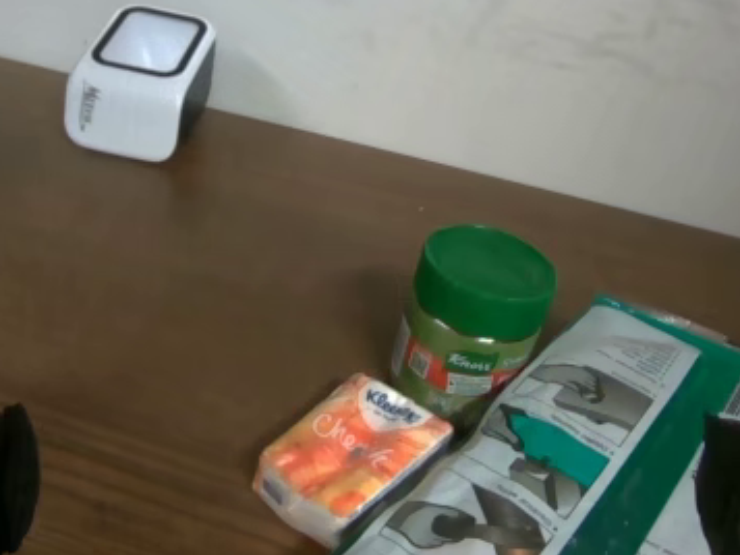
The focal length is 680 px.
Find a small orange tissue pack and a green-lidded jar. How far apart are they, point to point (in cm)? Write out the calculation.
Small orange tissue pack: at (365, 437), depth ≈ 29.0 cm
Green-lidded jar: at (486, 280), depth ≈ 30.8 cm
Offset in the image plane ≈ 8.6 cm
Depth offset = 30.8 - 29.0 = 1.8 cm
Distance = √(offset in the image plane² + depth offset²) = √(8.6² + 1.8²) = 8.8 cm
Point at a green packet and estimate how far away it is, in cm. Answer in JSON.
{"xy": [554, 502], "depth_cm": 24.9}
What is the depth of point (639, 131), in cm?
58.8
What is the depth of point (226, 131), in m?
0.607
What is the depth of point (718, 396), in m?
0.309
